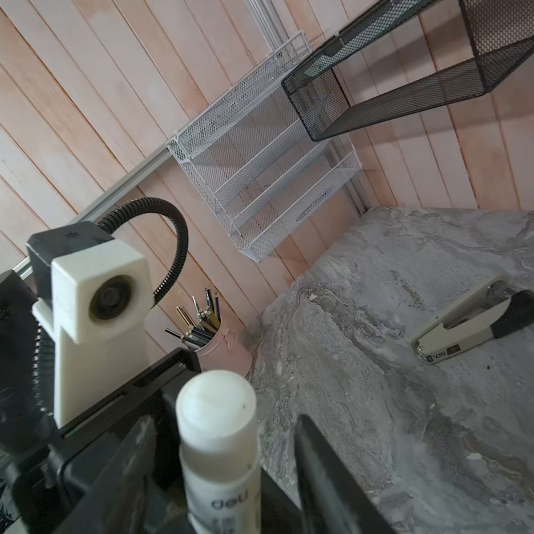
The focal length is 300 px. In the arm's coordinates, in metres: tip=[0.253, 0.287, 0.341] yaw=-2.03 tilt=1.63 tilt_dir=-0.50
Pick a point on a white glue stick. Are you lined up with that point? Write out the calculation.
White glue stick: at (214, 406)
Going straight down, the gripper lands at: (219, 432)
Offset right in the image ≈ 0.009 m
Offset up in the image ≈ -0.008 m (measured parallel to the ground, though from here the point appears above the landing spot)
Image right, in the arm's axes = (cos(yaw), sin(yaw)) = (cos(-2.03), sin(-2.03)) = (-0.443, -0.896)
Image up, in the arm's axes = (-sin(yaw), cos(yaw)) = (0.896, -0.443)
Move = offset right × image right + offset up × image up = 0.009 × (-0.443, -0.896) + (-0.008) × (0.896, -0.443) = (-0.011, -0.005) m
Goal = tip + move = (0.253, 0.287) + (-0.011, -0.005) = (0.242, 0.282) m
Distance to move = √((-0.011)² + (-0.005)²) = 0.012 m
Lined up (within 0.02 m)? 0.012 < 0.02, so yes
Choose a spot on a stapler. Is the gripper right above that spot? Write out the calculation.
Stapler: at (493, 310)
Going straight down, the gripper lands at: (219, 432)
Offset right in the image ≈ 0.218 m
Offset up in the image ≈ 0.256 m
Image right, in the arm's axes = (cos(yaw), sin(yaw)) = (cos(-2.03), sin(-2.03)) = (-0.443, -0.896)
Image up, in the arm's axes = (-sin(yaw), cos(yaw)) = (0.896, -0.443)
Move = offset right × image right + offset up × image up = 0.218 × (-0.443, -0.896) + 0.256 × (0.896, -0.443) = (0.133, -0.309) m
Goal = tip + move = (0.253, 0.287) + (0.133, -0.309) = (0.386, -0.022) m
Distance to move = √(0.133² + (-0.309)²) = 0.336 m
Lined up (within 0.02 m)? 0.336 ≥ 0.02, so no
